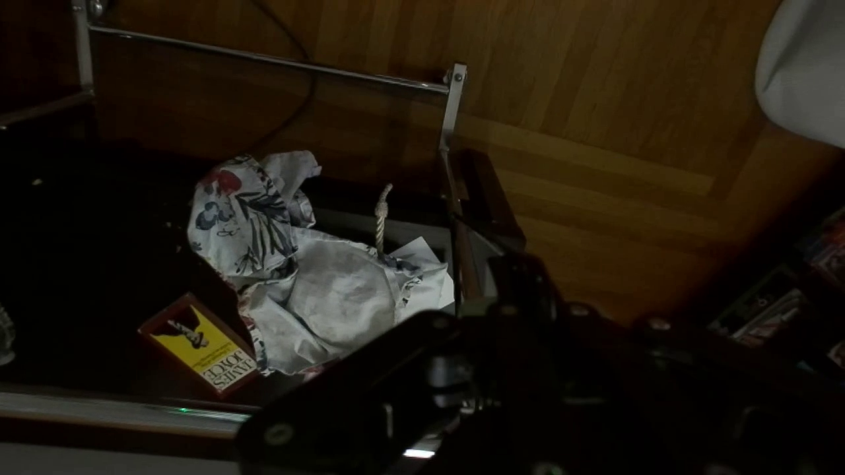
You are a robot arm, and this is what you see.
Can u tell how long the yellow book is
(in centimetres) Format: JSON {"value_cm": 18.7}
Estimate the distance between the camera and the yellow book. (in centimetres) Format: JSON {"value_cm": 80.4}
